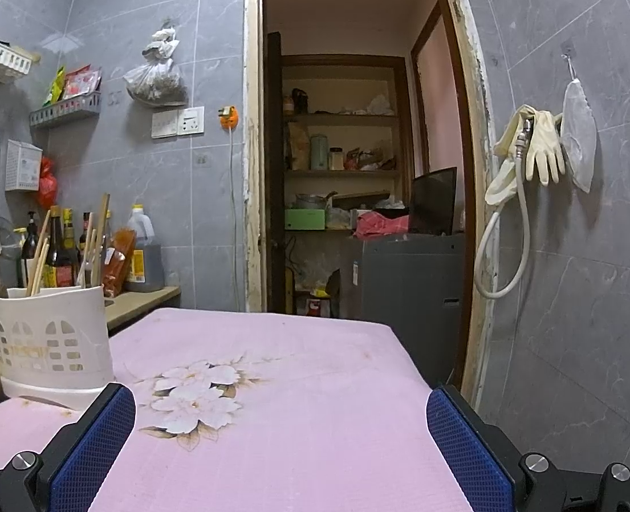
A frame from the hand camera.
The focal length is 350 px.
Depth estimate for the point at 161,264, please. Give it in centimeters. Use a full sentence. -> The point at 161,264 appears at a camera distance of 95.2 cm.
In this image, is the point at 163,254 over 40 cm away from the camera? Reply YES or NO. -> YES
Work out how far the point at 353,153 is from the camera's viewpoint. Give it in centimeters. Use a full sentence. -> Measured from the camera, the point at 353,153 is 227.0 cm away.
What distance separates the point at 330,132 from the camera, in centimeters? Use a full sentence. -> The distance between the lens and the point at 330,132 is 227.7 cm.
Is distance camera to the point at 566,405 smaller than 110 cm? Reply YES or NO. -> YES
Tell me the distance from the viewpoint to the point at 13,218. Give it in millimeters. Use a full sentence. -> Along the camera's viewing axis, the point at 13,218 is 805 mm out.
